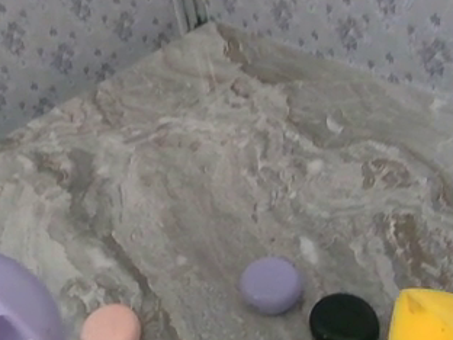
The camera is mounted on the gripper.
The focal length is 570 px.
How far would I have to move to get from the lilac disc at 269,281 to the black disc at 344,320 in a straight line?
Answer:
Just about 0.067 m.
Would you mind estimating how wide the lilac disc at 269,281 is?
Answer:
roughly 0.049 m
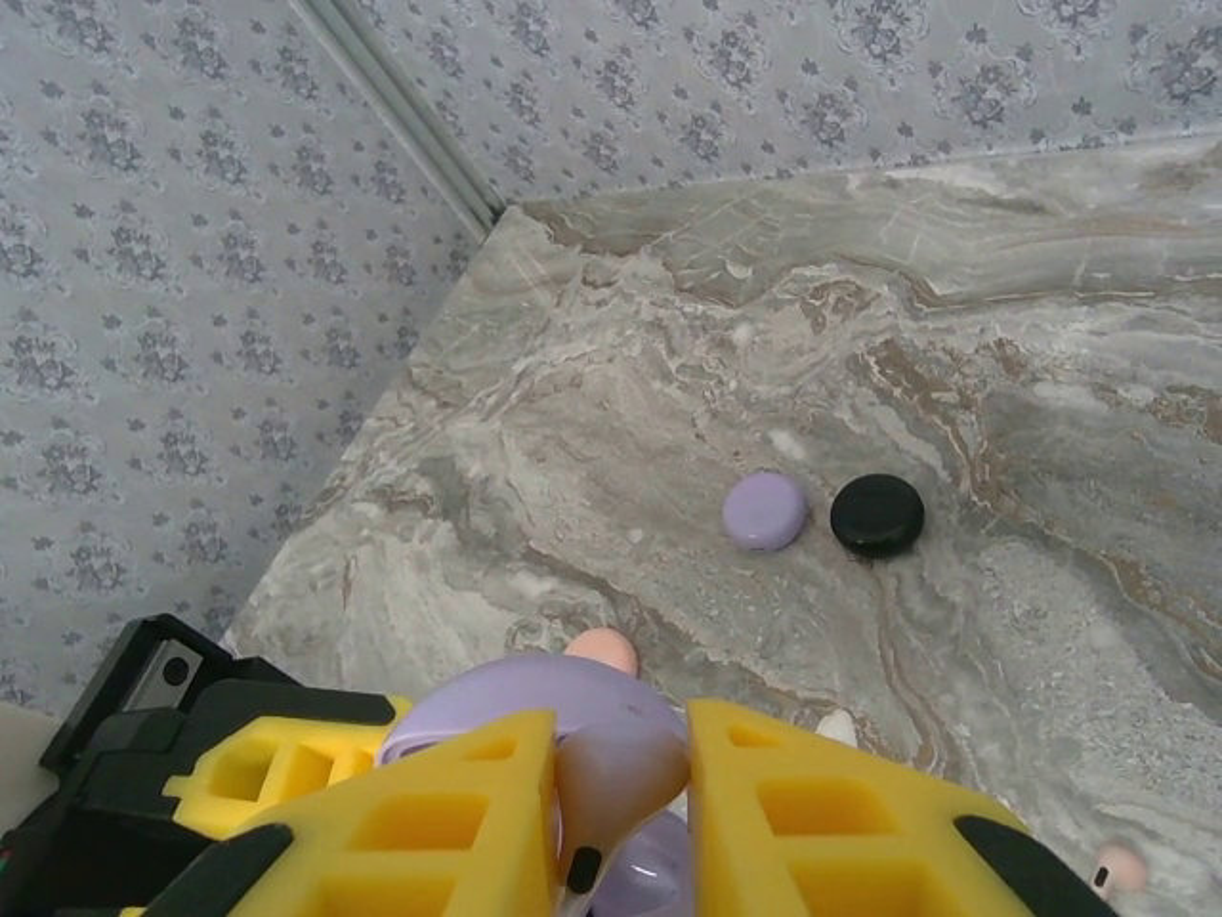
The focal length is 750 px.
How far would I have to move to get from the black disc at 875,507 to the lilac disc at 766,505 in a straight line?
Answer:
Just about 0.062 m.
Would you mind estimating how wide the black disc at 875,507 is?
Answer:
roughly 0.047 m
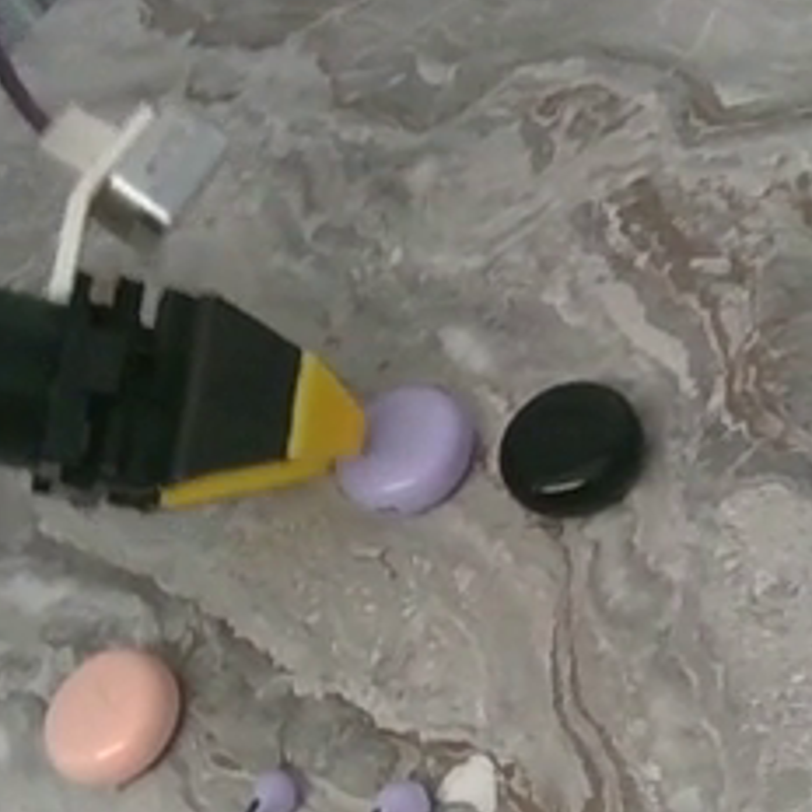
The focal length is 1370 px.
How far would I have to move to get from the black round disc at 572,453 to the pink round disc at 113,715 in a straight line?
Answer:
Just about 0.177 m.
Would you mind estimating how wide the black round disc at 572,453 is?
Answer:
roughly 0.049 m
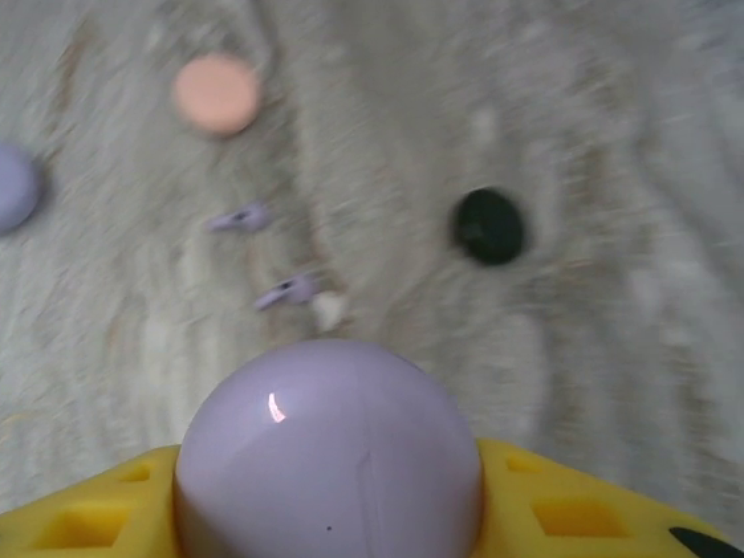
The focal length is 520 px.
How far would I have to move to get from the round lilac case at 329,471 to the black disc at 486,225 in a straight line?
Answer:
Just about 0.261 m.
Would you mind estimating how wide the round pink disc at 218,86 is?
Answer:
roughly 0.049 m
